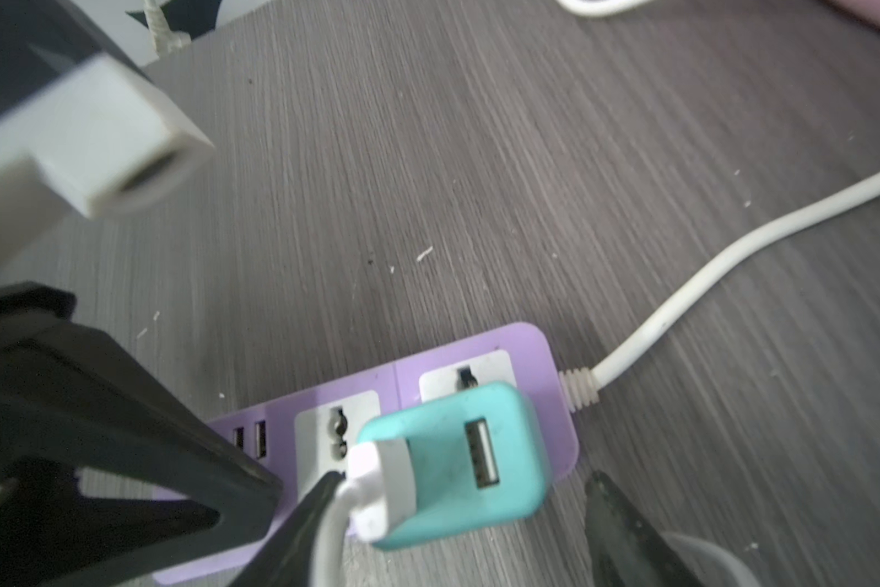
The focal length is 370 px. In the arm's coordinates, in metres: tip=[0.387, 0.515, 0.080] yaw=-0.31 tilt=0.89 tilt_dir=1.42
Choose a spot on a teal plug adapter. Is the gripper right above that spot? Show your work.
Teal plug adapter: pixel (471, 434)
Spot straight below the gripper: (480, 488)
Error right in the picture ≈ 0.001 m
Error up in the picture ≈ 0.012 m
Picture right, in the arm's axes = (cos(yaw), sin(yaw)) = (cos(-0.31), sin(-0.31)) = (0.952, -0.305)
Picture up, in the arm's axes = (-sin(yaw), cos(yaw)) = (0.305, 0.952)
Move = error right × picture right + error up × picture up = 0.001 × (0.952, -0.305) + 0.012 × (0.305, 0.952) = (0.005, 0.011) m
New position = tip + move = (0.387, 0.515) + (0.005, 0.011) = (0.392, 0.526) m
Distance to move = √(0.005² + 0.011²) = 0.012 m
Lined up (within 0.02 m)? 0.012 < 0.02, so yes
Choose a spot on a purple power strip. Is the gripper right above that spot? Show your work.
Purple power strip: pixel (394, 378)
Spot straight below the gripper: (480, 488)
Error right in the picture ≈ -0.036 m
Error up in the picture ≈ 0.030 m
Picture right, in the arm's axes = (cos(yaw), sin(yaw)) = (cos(-0.31), sin(-0.31)) = (0.952, -0.305)
Picture up, in the arm's axes = (-sin(yaw), cos(yaw)) = (0.305, 0.952)
Move = error right × picture right + error up × picture up = -0.036 × (0.952, -0.305) + 0.030 × (0.305, 0.952) = (-0.025, 0.040) m
New position = tip + move = (0.387, 0.515) + (-0.025, 0.040) = (0.362, 0.555) m
Distance to move = √((-0.025)² + 0.040²) = 0.047 m
Lined up (within 0.02 m)? 0.047 ≥ 0.02, so no
